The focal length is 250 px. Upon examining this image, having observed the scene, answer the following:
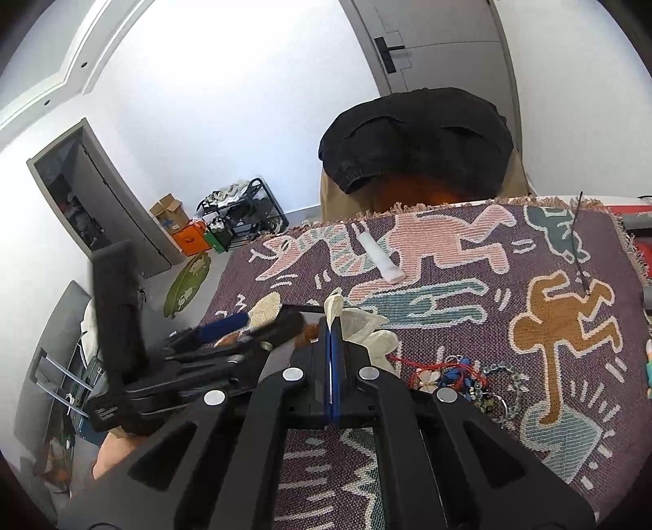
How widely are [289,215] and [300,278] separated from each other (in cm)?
172.5

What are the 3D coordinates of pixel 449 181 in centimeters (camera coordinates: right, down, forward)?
(27.4, -17.8, 49.2)

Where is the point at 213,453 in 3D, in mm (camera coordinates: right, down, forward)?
(-29, 49, 45)

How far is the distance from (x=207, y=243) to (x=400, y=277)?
2421 millimetres

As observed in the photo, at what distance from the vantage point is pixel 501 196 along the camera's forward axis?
1.449 ft

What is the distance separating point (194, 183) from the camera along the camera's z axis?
6.478ft

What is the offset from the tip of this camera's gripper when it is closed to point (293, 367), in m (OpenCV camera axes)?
(-0.013, 0.002, -0.045)

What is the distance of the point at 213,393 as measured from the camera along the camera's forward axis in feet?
0.207

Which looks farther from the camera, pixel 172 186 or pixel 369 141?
pixel 172 186

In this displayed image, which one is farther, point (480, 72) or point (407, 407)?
point (480, 72)

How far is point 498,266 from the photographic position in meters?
0.283

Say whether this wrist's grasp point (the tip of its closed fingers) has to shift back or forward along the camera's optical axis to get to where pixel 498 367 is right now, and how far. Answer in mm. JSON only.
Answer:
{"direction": "forward", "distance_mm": 72}

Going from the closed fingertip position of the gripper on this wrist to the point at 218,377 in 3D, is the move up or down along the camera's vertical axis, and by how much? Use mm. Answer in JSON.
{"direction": "down", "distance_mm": 23}

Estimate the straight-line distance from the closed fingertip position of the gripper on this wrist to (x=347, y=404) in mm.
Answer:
61

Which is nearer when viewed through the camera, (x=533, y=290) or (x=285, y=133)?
(x=533, y=290)

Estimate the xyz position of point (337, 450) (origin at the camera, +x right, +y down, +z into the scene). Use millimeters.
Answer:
(11, 199, 209)

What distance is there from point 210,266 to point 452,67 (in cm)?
245.2

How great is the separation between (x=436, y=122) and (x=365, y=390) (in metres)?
0.574

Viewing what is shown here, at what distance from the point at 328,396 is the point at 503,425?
8.78 inches

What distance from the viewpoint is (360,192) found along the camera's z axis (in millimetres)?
554

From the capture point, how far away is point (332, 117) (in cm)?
140.8

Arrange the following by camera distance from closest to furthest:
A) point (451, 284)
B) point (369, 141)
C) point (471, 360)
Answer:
point (471, 360), point (451, 284), point (369, 141)

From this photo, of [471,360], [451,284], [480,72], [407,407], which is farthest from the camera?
[480,72]

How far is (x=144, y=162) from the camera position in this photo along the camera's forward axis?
1847mm

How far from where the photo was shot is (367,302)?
336mm

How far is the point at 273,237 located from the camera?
1.708 feet

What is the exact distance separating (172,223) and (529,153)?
3.112 metres
